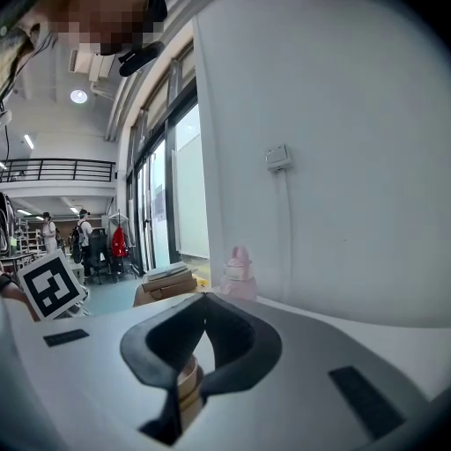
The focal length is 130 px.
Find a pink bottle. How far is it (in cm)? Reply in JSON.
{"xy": [239, 284], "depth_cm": 33.1}
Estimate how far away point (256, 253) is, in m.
0.50
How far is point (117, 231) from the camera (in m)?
2.32
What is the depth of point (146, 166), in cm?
207.4
